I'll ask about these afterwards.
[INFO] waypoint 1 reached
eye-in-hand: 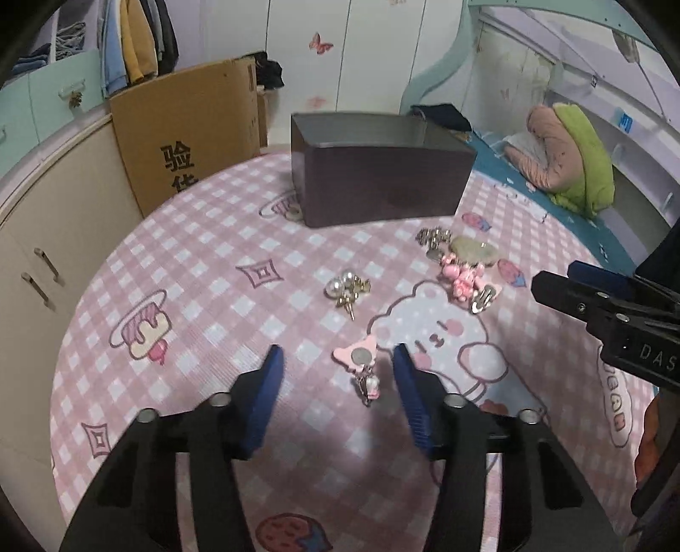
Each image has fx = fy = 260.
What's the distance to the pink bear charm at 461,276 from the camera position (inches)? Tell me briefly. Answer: That's 6.8 inches.
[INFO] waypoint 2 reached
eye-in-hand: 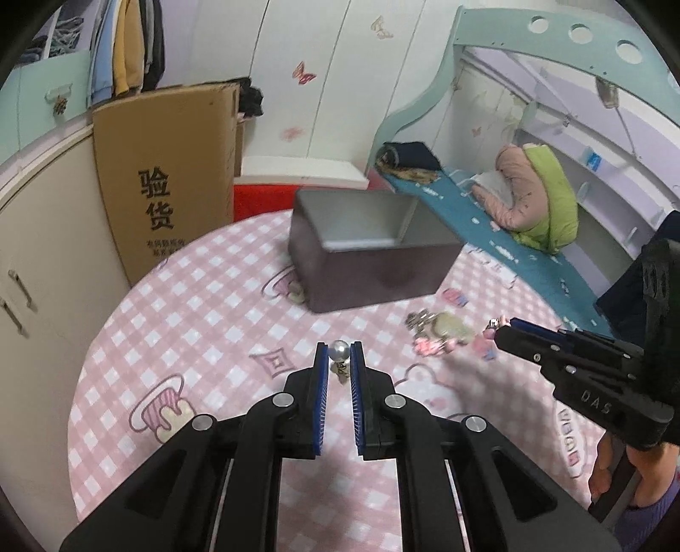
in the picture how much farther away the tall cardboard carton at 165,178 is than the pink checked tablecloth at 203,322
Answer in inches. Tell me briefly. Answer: Depth difference is 16.9 inches.
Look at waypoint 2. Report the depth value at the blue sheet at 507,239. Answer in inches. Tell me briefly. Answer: I'd say 47.1 inches.
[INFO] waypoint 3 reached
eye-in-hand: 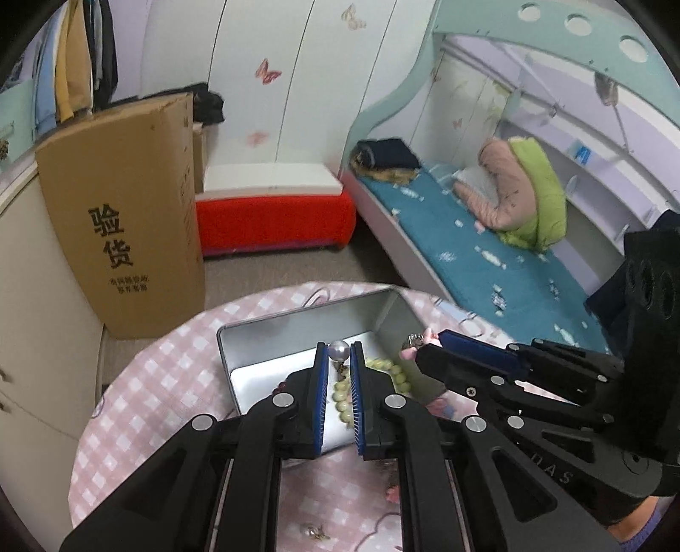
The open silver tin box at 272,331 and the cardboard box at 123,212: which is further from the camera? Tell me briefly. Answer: Looks like the cardboard box.
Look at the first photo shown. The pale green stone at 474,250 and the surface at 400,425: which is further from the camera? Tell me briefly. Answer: Probably the pale green stone at 474,250.
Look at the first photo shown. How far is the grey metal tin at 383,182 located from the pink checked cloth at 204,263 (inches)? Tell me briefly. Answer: Best guess: 5.7 inches.
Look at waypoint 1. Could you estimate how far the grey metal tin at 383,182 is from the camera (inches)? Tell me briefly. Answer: It's 7.3 inches away.
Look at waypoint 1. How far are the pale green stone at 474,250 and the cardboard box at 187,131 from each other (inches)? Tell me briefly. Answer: roughly 32.2 inches
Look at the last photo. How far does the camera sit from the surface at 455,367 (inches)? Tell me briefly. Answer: 4.7 inches or so.
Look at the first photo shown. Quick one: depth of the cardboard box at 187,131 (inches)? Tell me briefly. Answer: About 23.2 inches from the camera.
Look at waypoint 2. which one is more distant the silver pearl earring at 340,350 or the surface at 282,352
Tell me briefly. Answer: The surface at 282,352.
